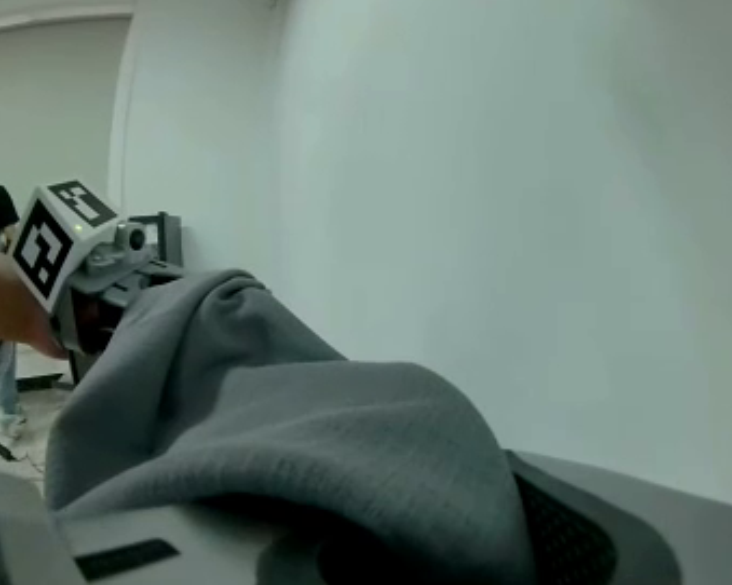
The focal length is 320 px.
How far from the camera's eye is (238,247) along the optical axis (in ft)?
7.757

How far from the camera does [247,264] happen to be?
94.37 inches

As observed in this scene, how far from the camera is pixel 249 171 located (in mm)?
2301

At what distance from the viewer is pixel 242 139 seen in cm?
225.4

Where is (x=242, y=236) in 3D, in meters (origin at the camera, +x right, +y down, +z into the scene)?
(-0.872, -0.385, 2.361)

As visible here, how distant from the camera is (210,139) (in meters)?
2.192

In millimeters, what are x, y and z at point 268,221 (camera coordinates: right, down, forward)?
(-671, -476, 2289)

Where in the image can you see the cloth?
(329, 443)

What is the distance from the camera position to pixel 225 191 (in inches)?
89.84

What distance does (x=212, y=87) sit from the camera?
212.4 centimetres

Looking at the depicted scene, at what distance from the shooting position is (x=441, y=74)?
411 millimetres
